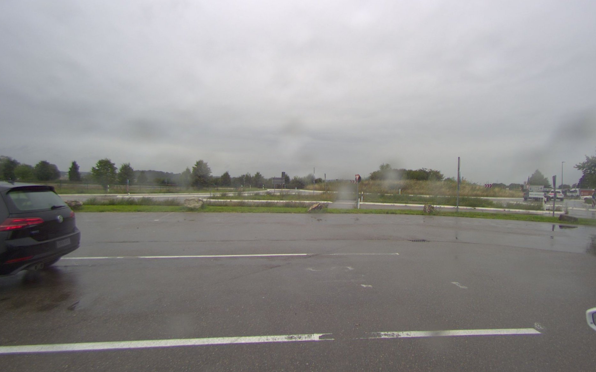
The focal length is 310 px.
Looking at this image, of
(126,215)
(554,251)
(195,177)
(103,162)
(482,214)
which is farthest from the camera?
(195,177)

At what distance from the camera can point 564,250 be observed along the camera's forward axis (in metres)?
7.17

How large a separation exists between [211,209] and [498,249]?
1153 centimetres

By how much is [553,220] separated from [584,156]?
6.98 meters

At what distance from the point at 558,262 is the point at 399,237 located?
3.49 metres

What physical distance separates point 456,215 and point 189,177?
5310 centimetres

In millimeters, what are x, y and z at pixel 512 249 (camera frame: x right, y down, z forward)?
(5051, 1432, 7351)

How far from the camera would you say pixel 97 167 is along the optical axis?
45.1m

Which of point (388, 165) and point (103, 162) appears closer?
point (103, 162)

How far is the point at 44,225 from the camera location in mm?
4361

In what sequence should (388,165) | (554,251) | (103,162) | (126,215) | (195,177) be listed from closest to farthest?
1. (554,251)
2. (126,215)
3. (103,162)
4. (195,177)
5. (388,165)

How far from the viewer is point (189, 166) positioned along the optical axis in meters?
71.2

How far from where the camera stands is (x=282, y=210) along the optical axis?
14802 mm

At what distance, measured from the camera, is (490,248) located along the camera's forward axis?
24.7 feet

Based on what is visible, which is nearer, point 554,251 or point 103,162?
point 554,251

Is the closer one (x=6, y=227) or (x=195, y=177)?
(x=6, y=227)

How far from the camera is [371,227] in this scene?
10.3 meters

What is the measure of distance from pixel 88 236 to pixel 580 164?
2331 centimetres

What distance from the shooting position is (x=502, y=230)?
1016 centimetres

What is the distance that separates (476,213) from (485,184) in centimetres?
4049

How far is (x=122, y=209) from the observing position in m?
14.3

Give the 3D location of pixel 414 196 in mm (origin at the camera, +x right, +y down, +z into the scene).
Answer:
(13823, 1268, 37193)

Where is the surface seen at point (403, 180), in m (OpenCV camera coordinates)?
(19.88, -0.97, 58.93)
